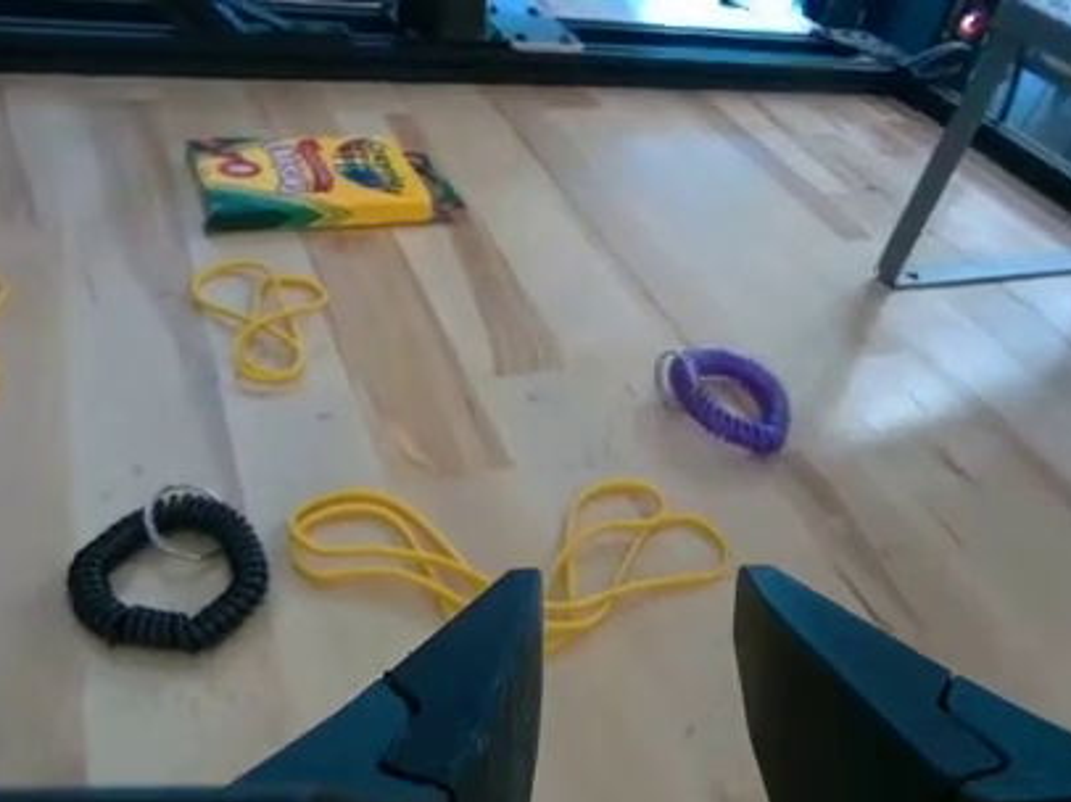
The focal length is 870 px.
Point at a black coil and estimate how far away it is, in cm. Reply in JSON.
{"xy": [125, 623], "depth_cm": 21.6}
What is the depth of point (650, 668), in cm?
24.5
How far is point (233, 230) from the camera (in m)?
0.37
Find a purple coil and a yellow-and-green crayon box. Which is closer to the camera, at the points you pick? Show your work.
Purple coil: pixel (689, 368), depth ~ 32.7 cm
Yellow-and-green crayon box: pixel (307, 183), depth ~ 38.5 cm
Depths: 32.7 < 38.5
Closer: purple coil
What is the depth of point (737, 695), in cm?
24.3
